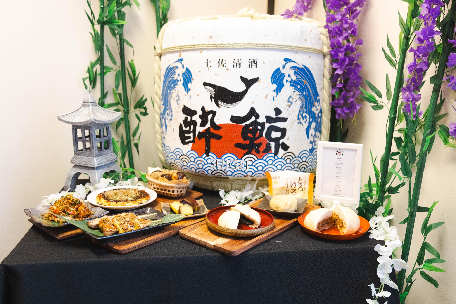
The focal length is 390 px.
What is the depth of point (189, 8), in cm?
194.2
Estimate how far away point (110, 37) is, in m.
1.838
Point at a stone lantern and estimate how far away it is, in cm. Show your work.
Position in the image: (91, 141)
Endpoints: (91, 183), (92, 96)
Span in pixels = √((92 - 91)² + (183 - 96)²) = 87 px
Real span ≈ 30.5 cm
Distance from the camera = focal length × real span / span in pixels = 390 × 30.5 / 87 = 136.7 cm
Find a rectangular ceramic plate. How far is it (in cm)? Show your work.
Position in the image: (136, 232)
Endpoints: (98, 241), (177, 221)
Span in pixels = √((177 - 98)² + (241 - 221)²) = 81 px
Real span ≈ 22.1 cm
Distance from the camera = focal length × real span / span in pixels = 390 × 22.1 / 81 = 106.4 cm
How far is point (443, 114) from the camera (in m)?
1.106
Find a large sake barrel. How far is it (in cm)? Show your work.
Position in the image: (241, 96)
Endpoints: (157, 139), (328, 53)
Span in pixels = √((328 - 157)² + (139 - 53)²) = 191 px
Real span ≈ 66.8 cm
Distance from the camera = focal length × real span / span in pixels = 390 × 66.8 / 191 = 136.4 cm
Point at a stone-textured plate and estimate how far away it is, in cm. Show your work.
Position in the image: (50, 223)
Endpoints: (26, 214), (108, 211)
Span in pixels = √((108 - 26)² + (214 - 211)²) = 82 px
Real span ≈ 24.2 cm
Distance from the camera = focal length × real span / span in pixels = 390 × 24.2 / 82 = 115.1 cm
